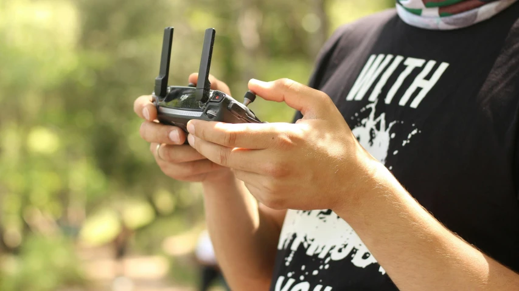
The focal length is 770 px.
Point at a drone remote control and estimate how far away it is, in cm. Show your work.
Position in the image: (198, 95)
Endpoints: (160, 68), (260, 122)
Apparent span = √((260 − 160)² + (122 − 68)²) = 114 px
Physical span ≈ 10.5 cm
Depth = focal length × physical span / apparent span = 770 × 10.5 / 114 = 70.9 cm
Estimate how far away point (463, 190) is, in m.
0.727
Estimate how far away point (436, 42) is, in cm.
79.6
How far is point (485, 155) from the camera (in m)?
0.713
